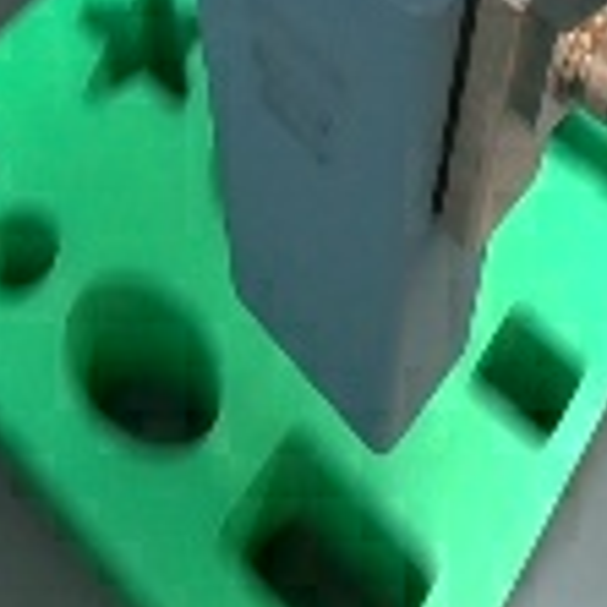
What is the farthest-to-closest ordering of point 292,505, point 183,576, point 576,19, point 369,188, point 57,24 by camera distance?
point 57,24
point 292,505
point 183,576
point 369,188
point 576,19

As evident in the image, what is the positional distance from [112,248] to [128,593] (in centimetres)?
8.1

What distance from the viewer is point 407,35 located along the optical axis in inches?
4.21

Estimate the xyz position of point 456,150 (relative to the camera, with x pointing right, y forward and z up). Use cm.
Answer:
(2.2, 12.5, 1.7)

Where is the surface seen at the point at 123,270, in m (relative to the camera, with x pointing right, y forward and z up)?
(-0.057, 0.272, 0.008)

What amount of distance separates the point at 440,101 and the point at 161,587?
149mm

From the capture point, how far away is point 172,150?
11.46 inches

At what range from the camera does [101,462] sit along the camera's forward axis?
0.805ft

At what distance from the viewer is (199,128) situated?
29.5 centimetres

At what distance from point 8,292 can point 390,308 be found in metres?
0.19

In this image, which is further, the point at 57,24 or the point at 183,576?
the point at 57,24

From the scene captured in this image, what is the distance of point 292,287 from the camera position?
0.18 metres

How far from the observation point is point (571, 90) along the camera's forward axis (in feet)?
0.37

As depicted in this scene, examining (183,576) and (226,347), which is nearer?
(183,576)

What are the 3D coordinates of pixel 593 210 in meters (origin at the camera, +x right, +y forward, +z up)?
(0.096, 0.284, 0.023)

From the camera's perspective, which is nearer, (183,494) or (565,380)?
(183,494)

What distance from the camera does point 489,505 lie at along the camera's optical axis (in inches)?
9.54

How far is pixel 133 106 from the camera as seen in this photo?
0.30 meters

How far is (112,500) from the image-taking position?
24.1 cm

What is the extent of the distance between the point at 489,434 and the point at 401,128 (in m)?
0.15

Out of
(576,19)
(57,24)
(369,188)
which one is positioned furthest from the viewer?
(57,24)

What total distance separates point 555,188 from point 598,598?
4.02 inches

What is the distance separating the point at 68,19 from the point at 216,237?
0.10 meters
